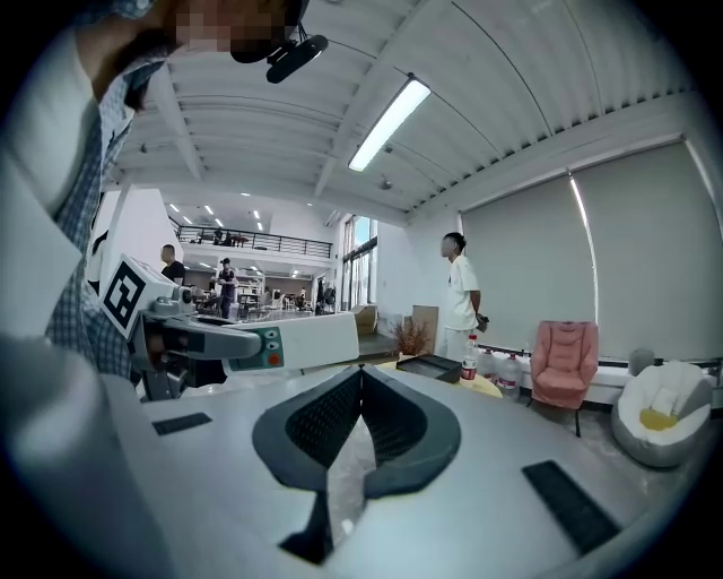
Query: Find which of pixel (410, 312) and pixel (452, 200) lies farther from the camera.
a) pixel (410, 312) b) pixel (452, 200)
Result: a
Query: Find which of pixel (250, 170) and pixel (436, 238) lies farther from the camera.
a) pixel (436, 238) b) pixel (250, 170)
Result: a
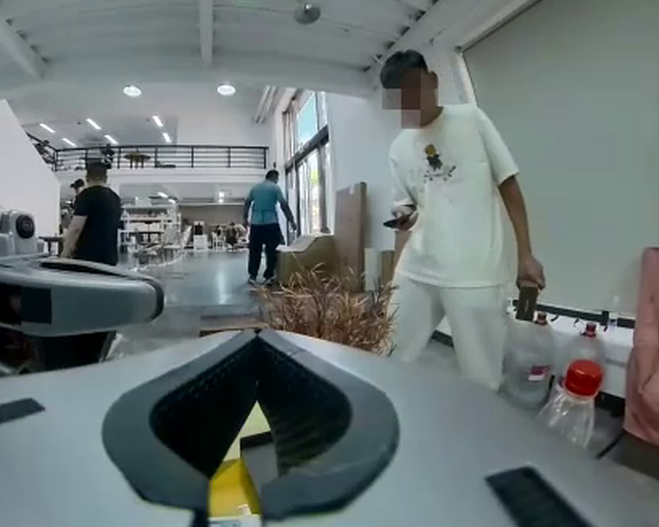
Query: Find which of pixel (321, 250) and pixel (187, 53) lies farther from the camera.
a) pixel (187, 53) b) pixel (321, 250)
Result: b
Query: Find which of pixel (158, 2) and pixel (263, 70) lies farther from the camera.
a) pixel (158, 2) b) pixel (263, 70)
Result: b
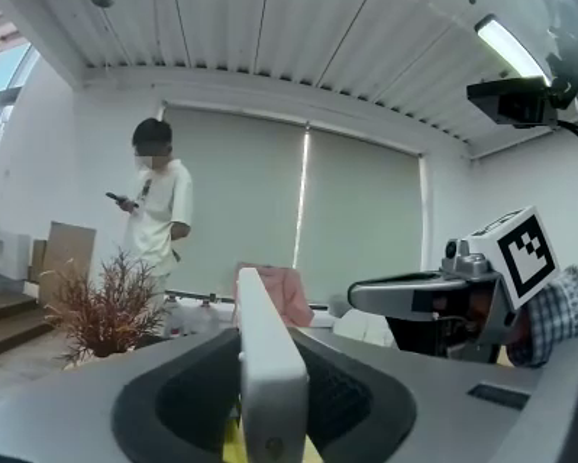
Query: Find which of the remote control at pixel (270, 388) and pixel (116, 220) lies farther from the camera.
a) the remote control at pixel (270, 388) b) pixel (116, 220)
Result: b
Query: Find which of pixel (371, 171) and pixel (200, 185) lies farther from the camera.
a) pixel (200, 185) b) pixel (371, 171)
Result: b
